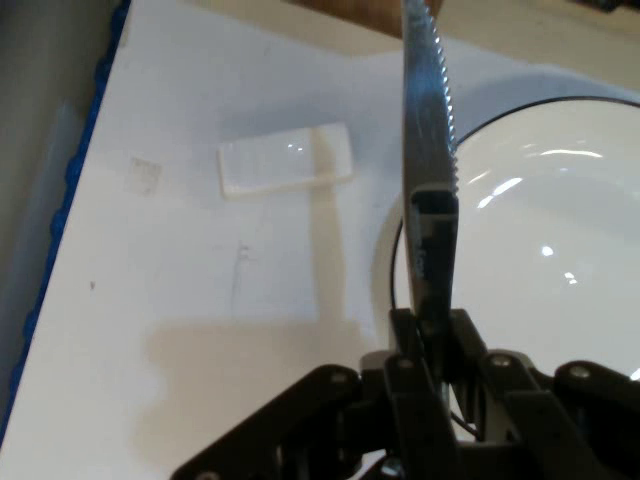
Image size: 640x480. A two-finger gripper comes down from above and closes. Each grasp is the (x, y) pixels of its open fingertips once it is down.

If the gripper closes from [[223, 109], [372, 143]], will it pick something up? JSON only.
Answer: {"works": false, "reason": "slips"}

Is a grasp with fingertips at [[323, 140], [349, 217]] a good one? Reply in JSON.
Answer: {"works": false, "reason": "finger_hits_object"}

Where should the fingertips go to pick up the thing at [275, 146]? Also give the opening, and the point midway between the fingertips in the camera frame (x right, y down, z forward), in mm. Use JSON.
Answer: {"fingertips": [[281, 118], [294, 210]], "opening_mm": 54, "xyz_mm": [-18, -43, 345]}

